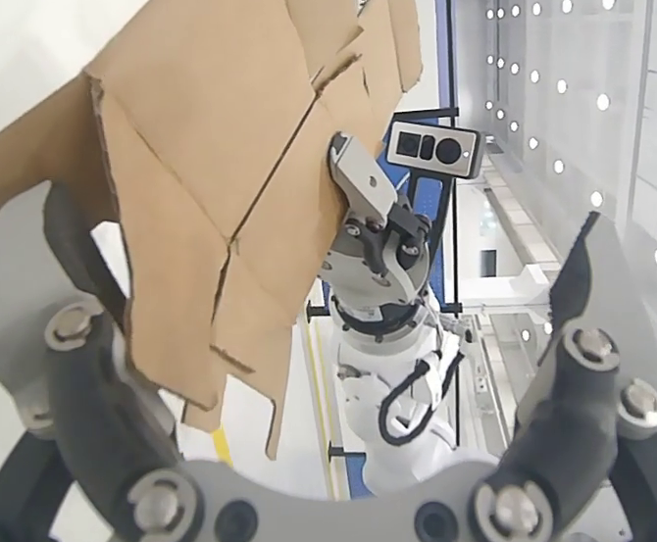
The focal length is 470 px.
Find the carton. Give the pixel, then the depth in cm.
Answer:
[215, 110], 12.6 cm

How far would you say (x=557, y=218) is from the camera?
21.245 ft

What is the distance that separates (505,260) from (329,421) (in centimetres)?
349.8

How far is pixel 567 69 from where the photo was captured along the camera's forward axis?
19.218 ft

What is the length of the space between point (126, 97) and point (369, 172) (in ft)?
0.461

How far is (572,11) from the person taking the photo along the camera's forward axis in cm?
552.2

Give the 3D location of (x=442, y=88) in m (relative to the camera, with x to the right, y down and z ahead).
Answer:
(0.742, -1.174, 2.891)

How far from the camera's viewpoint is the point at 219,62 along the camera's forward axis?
12.2 cm

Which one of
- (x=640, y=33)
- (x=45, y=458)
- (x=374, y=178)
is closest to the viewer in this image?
(x=45, y=458)

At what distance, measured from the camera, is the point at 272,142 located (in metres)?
0.156

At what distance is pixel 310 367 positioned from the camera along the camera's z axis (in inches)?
152.28

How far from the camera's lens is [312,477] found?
3.815 metres

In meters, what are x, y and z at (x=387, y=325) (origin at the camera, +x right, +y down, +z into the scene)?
(0.039, 0.036, 0.321)

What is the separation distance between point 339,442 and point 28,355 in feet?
15.286

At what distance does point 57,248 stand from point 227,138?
2.26 inches

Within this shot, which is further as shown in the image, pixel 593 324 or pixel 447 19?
pixel 447 19

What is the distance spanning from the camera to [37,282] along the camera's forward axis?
89 millimetres

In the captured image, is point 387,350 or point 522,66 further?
point 522,66
